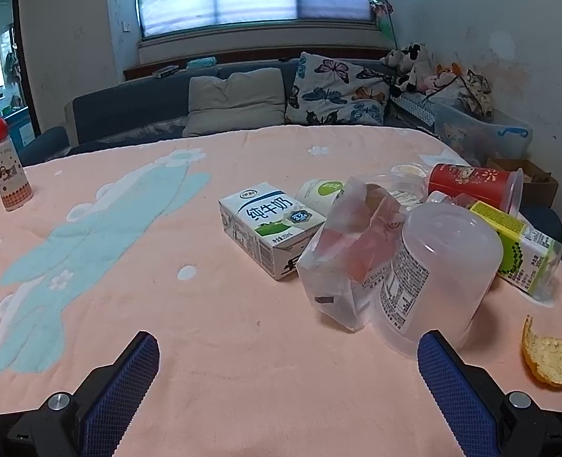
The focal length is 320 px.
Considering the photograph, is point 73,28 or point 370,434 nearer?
point 370,434

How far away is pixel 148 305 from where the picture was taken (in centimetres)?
27.7

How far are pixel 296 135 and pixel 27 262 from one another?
54.2 centimetres

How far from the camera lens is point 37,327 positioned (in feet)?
0.81

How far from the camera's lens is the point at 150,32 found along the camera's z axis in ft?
7.51

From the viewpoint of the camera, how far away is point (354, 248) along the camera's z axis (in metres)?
0.25

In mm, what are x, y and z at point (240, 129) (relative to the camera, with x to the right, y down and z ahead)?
(-227, -560, 1740)

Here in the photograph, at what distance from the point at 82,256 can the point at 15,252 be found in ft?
0.50

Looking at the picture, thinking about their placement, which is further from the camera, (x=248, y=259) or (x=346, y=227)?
(x=248, y=259)

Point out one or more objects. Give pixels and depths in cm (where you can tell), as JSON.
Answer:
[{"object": "green-yellow drink bottle", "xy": [520, 248], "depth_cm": 24.8}, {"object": "red-capped bottle", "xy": [8, 170]}, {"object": "clear plastic bag", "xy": [351, 254]}, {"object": "red cup", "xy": [474, 186], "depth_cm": 32.7}, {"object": "overturned clear tub", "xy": [437, 275]}, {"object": "pink-clothed table", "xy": [208, 358], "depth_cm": 22.8}]

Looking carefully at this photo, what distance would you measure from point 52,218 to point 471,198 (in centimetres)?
60.1

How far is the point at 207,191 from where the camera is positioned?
18.18 inches

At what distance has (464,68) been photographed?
54.63 inches

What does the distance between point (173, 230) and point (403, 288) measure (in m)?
0.28

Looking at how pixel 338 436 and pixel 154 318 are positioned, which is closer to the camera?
pixel 338 436

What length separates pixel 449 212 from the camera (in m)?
0.21

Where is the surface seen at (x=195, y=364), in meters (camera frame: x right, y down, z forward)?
(-0.066, 0.103, 0.223)

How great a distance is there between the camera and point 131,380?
8.3cm
